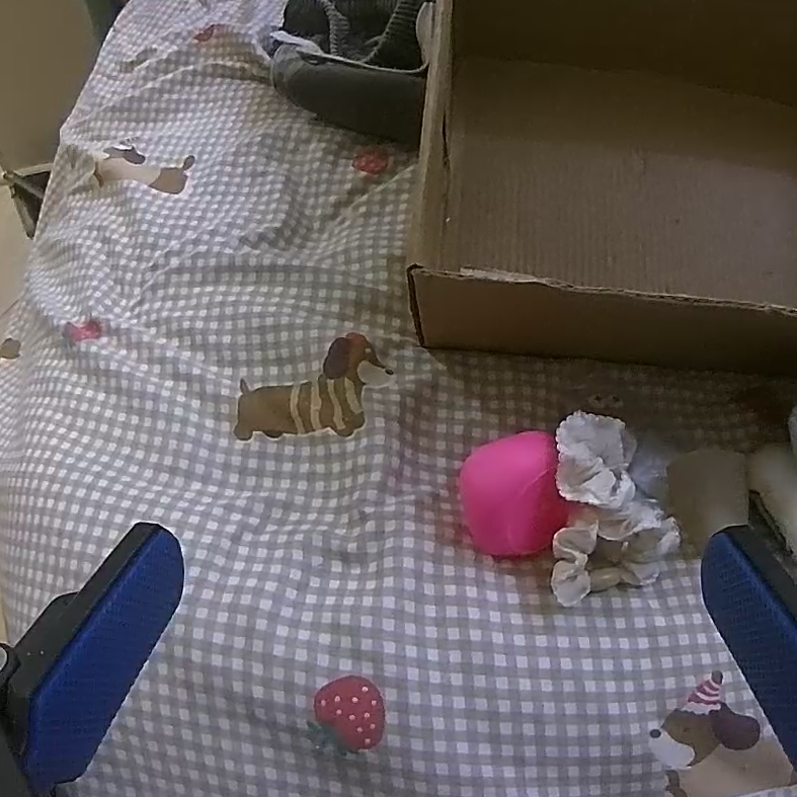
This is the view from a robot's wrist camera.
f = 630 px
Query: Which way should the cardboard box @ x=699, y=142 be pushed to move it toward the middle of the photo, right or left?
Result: left
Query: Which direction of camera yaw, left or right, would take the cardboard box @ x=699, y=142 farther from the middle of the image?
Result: left
